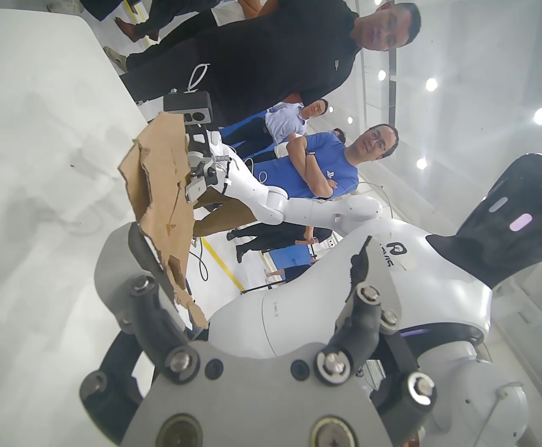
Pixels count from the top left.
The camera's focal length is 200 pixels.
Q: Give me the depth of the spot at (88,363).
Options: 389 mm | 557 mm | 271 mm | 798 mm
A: 271 mm
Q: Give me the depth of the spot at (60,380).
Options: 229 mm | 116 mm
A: 229 mm
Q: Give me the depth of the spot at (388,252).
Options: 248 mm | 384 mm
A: 384 mm
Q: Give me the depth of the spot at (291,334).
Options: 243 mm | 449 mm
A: 449 mm
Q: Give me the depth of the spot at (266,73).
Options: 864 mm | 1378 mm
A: 864 mm
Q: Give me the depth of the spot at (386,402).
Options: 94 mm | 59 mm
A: 59 mm
